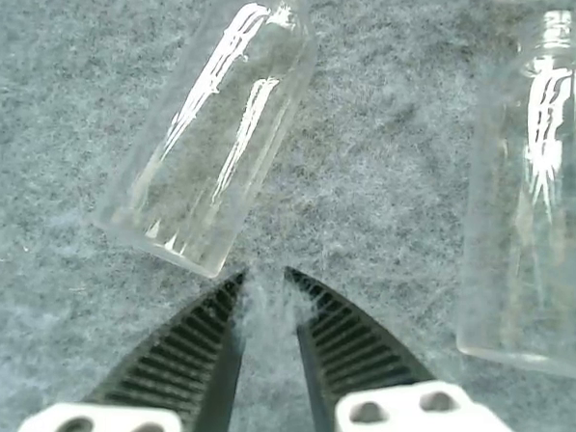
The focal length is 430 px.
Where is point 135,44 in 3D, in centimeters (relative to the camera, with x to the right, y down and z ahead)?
(-6.2, -7.0, 17.8)

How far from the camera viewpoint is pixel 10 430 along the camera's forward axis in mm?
144

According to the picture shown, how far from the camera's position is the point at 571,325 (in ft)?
0.467

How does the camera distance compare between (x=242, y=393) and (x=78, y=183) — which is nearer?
(x=242, y=393)

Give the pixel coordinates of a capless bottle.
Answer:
[208,129]

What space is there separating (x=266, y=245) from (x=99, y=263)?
0.061 metres

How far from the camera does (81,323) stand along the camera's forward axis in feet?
0.497

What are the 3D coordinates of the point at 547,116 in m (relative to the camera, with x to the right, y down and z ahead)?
(0.092, -0.036, 0.157)

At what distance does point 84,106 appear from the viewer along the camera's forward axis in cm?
17.2

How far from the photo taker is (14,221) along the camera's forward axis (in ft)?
0.532

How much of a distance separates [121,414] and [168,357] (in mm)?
21

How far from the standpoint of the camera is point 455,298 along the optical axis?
5.76 inches

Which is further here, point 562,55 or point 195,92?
point 195,92

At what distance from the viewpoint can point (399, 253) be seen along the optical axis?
0.495 feet

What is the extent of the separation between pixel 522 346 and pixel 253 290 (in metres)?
0.089

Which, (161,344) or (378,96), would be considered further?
(378,96)

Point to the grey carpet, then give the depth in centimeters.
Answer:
[60,304], 15.3 centimeters

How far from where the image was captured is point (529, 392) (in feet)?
0.453

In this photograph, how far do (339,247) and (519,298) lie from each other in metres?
0.061
